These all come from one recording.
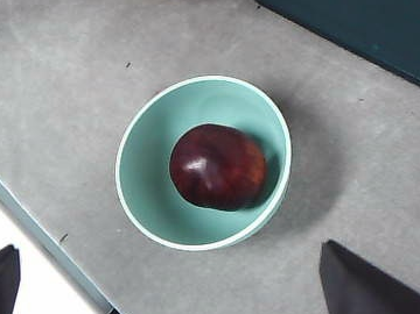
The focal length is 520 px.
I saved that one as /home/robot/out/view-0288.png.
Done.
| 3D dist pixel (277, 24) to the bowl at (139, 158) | 16.0 cm. |
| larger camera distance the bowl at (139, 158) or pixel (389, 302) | The bowl at (139, 158). |
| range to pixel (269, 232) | 37.1 cm. |
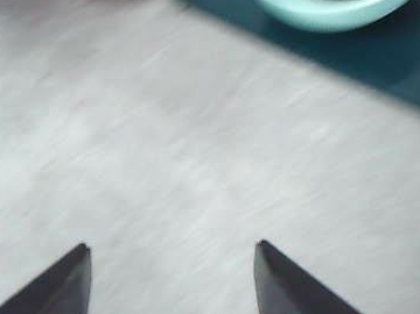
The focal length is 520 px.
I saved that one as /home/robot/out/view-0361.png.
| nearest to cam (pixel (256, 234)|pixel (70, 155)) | Pixel (256, 234). |
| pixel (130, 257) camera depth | 33.5 cm. |
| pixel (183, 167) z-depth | 34.9 cm. |
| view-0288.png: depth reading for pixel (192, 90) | 36.9 cm. |
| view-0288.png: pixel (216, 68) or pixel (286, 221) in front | Pixel (286, 221). |
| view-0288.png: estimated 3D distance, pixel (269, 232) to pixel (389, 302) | 27.8 cm. |
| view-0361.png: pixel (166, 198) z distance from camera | 34.3 cm. |
